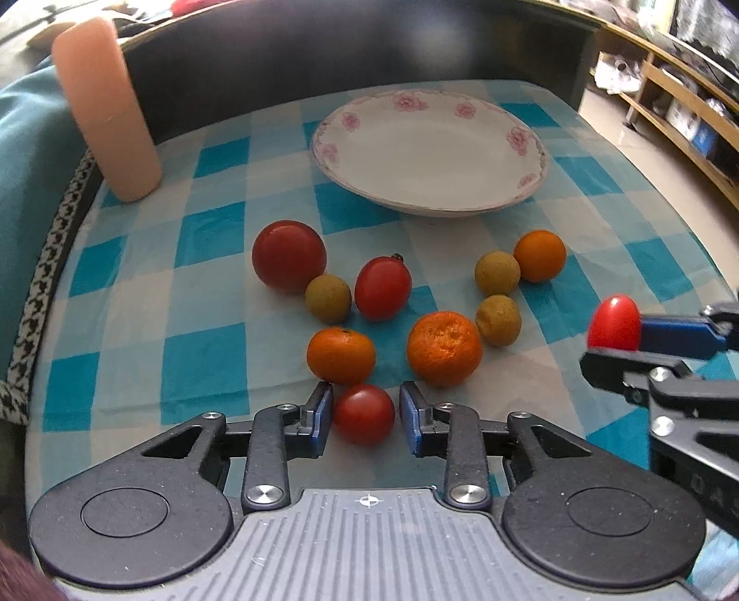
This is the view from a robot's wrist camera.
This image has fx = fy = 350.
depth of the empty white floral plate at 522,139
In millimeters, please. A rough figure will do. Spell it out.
two hundred forty-six millimetres
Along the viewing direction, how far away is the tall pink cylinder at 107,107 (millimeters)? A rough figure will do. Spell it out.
one hundred eighty-two millimetres
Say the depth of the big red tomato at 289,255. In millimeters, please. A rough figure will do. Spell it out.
one hundred eighty-one millimetres
